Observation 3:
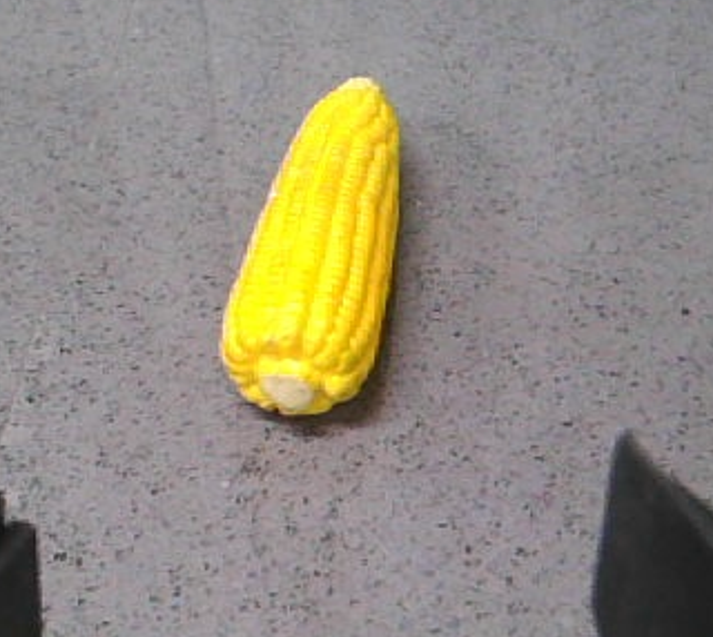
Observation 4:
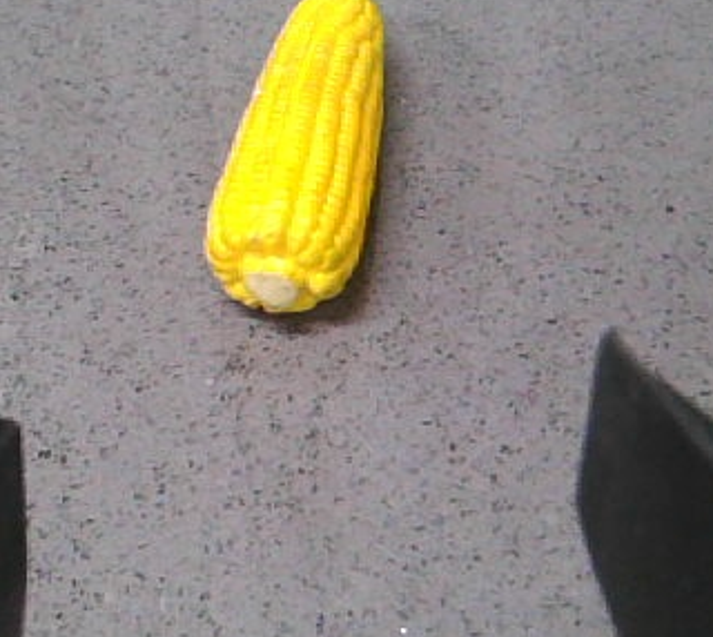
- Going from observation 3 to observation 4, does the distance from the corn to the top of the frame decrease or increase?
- decrease
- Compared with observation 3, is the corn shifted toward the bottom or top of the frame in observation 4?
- top
